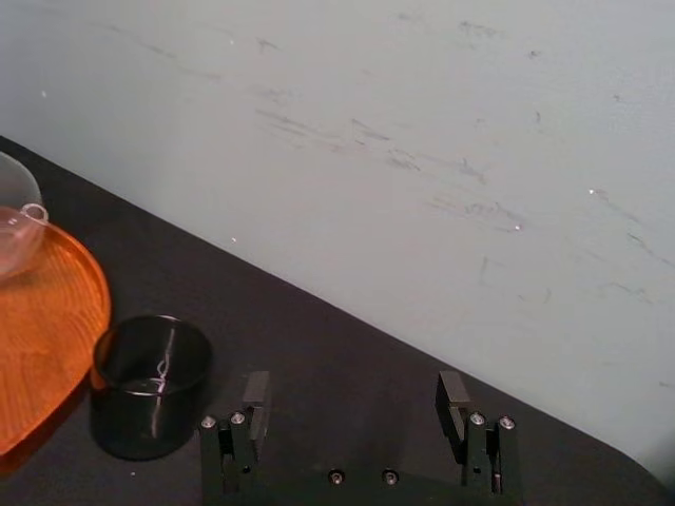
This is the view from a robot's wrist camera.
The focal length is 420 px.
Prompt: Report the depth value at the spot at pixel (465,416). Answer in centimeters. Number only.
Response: 16.0

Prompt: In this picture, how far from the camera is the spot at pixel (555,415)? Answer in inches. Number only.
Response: 16.1

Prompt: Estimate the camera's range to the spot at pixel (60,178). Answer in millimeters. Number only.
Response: 492

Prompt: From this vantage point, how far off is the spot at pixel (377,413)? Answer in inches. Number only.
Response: 13.1

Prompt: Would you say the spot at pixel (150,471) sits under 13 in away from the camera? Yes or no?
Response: yes

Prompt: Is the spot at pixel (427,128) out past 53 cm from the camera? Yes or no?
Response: no

